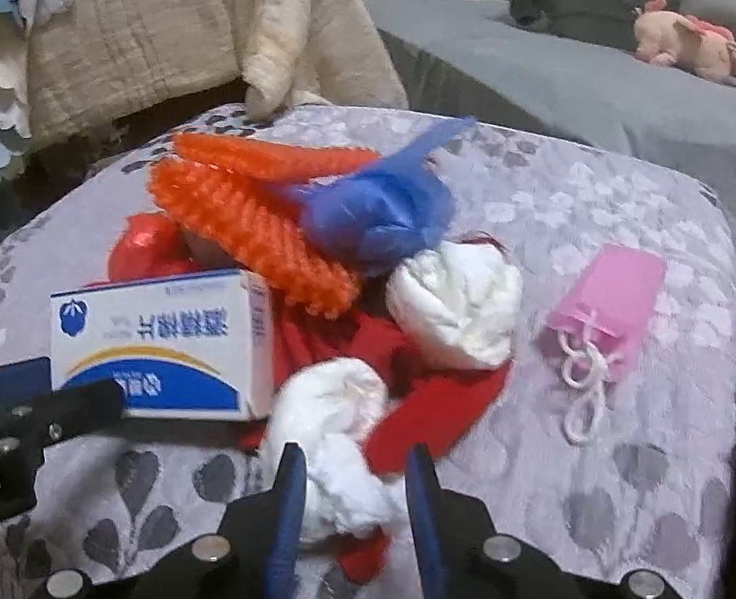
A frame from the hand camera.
the crumpled white tissue wad at x=337, y=448 depth (from camera) (mm) = 141
the surface at x=124, y=117 depth (mm) = 547
distance camera to the surface at x=540, y=26 (mm) = 1262
